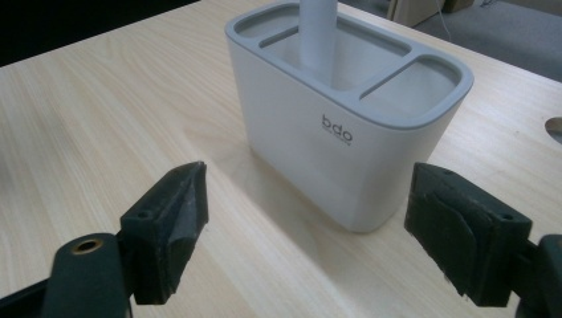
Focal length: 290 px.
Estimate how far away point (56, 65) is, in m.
0.374
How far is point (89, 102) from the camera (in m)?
0.322
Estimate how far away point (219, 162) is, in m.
0.262
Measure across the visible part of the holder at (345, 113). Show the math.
Physical span ≈ 12.6 cm
Edge pixels: (278, 171), (369, 23)
Span in the image = √((369 - 278)² + (171 - 23)²) = 174 px
